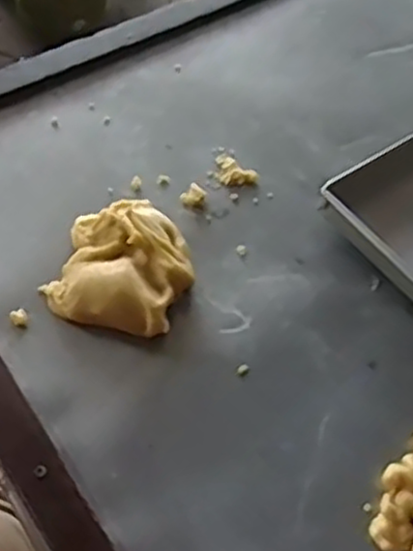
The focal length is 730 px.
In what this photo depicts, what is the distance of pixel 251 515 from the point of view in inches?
20.88

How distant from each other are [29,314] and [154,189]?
181 mm

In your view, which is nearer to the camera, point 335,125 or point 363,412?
point 363,412

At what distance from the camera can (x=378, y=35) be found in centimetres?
85.4

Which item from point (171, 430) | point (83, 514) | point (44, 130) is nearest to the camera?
point (83, 514)

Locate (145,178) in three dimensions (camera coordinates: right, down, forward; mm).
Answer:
(-60, -92, 707)

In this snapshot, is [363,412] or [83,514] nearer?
[83,514]

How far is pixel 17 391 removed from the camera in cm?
54.8

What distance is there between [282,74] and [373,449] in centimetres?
41.1

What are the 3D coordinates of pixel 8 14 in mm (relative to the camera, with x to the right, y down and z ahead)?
(-537, -701, 1959)

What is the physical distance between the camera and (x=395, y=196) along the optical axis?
0.730 m

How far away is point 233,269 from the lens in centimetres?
65.9

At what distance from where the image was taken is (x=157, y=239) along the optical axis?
0.625 meters

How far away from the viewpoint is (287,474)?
21.82 inches

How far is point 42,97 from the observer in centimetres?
75.2

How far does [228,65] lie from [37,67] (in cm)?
20.2

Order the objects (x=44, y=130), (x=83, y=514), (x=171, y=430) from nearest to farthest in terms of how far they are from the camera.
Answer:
(x=83, y=514), (x=171, y=430), (x=44, y=130)

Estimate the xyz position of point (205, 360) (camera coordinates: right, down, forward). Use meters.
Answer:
(-0.002, 0.070, 0.604)

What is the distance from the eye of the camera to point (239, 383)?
596 millimetres

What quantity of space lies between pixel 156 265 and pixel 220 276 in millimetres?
65

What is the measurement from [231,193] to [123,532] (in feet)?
1.108

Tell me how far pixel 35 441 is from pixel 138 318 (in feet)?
0.431
